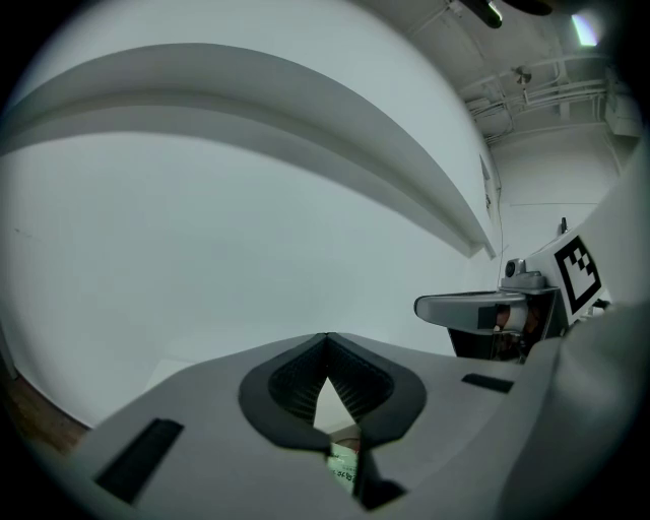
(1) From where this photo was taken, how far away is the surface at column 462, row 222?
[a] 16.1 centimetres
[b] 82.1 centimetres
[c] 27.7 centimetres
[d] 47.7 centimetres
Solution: [b]
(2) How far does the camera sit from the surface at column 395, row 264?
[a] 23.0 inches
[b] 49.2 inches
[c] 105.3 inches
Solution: [a]
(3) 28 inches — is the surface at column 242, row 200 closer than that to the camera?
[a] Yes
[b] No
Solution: [a]
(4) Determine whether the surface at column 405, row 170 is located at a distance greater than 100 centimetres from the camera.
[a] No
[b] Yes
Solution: [a]
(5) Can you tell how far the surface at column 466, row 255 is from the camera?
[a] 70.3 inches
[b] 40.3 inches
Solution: [b]
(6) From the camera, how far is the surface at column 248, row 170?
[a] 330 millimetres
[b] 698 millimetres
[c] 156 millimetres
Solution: [a]
